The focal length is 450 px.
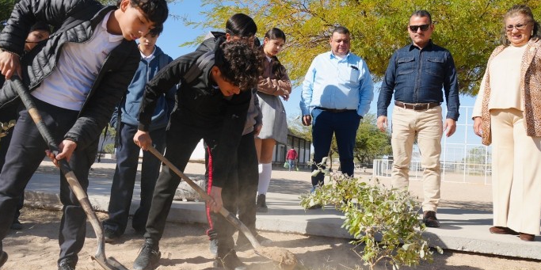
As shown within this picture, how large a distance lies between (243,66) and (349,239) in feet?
6.72

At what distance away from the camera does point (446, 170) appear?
18.5 m

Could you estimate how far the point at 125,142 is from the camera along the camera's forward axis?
12.9 ft

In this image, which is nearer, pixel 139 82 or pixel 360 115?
pixel 139 82

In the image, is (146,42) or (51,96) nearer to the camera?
(51,96)

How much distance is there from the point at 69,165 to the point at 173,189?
83 centimetres

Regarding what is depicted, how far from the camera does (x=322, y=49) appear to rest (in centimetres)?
740

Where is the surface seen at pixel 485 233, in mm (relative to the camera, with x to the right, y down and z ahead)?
(1915, 877, 4072)

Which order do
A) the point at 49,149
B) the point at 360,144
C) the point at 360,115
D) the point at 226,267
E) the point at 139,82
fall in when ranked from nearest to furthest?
the point at 49,149
the point at 226,267
the point at 139,82
the point at 360,115
the point at 360,144

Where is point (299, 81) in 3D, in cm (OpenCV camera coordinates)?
(51, -95, 806)

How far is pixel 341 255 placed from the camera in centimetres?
380

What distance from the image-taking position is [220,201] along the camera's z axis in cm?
308

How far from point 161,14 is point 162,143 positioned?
1798 millimetres

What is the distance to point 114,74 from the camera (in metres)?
2.82

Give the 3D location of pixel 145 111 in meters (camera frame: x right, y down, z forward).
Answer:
(-0.88, -0.17, 3.14)

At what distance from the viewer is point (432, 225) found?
426 cm

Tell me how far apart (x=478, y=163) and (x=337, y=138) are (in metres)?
13.7

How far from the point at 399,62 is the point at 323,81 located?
83cm

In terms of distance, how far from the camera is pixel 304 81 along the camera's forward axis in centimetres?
527

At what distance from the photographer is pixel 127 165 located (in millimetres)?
3932

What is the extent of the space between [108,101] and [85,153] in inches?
14.2

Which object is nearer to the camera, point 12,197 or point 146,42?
point 12,197

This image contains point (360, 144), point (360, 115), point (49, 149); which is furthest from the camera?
point (360, 144)
